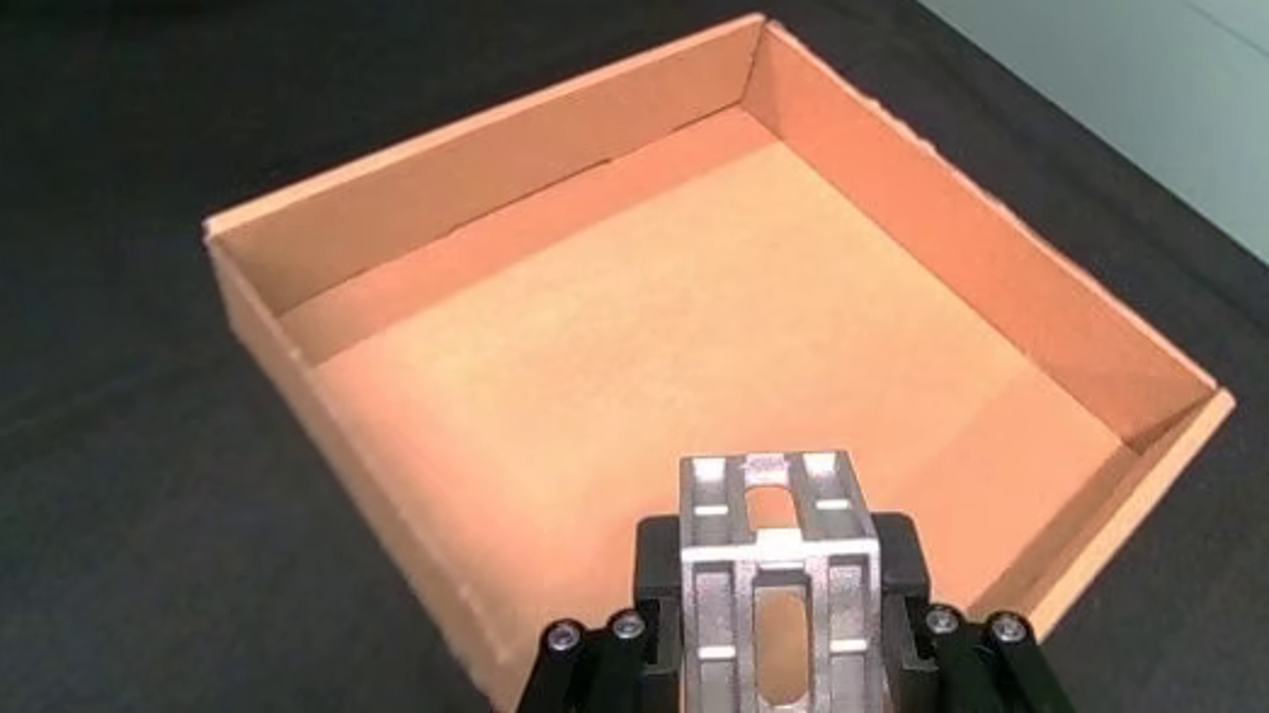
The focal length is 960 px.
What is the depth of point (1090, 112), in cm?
71.8
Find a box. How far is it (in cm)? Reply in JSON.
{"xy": [683, 253], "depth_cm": 31.4}
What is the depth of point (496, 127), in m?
0.286
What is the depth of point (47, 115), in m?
0.298
